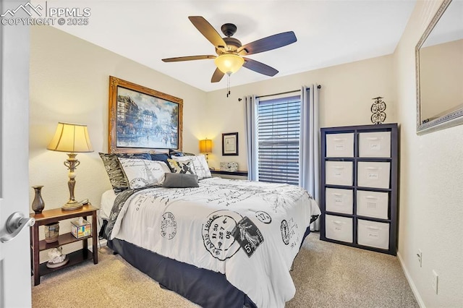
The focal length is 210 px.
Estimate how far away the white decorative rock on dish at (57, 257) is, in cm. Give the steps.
Edge pixels: (48, 259), (69, 259)
Actual size ~ 21.4 cm
Size in pixels = 69 - 48 = 21 px
Depth = focal length * actual size / size in pixels = 210 * 21.4 / 21 = 214.0 cm
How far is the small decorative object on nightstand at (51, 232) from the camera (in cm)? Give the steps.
Edge pixels: (51, 223), (51, 243)
Actual size ~ 20.0 cm
Size in pixels = 243 - 223 = 20 px
Depth = focal length * actual size / size in pixels = 210 * 20.0 / 20 = 210.0 cm
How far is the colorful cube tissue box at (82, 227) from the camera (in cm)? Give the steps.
Edge pixels: (80, 217), (80, 238)
Actual size ~ 23.5 cm
Size in pixels = 238 - 217 = 21 px
Depth = focal length * actual size / size in pixels = 210 * 23.5 / 21 = 235.0 cm
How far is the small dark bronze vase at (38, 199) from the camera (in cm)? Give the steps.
Edge pixels: (38, 185), (38, 214)
Actual size ~ 27.6 cm
Size in pixels = 214 - 185 = 29 px
Depth = focal length * actual size / size in pixels = 210 * 27.6 / 29 = 199.9 cm
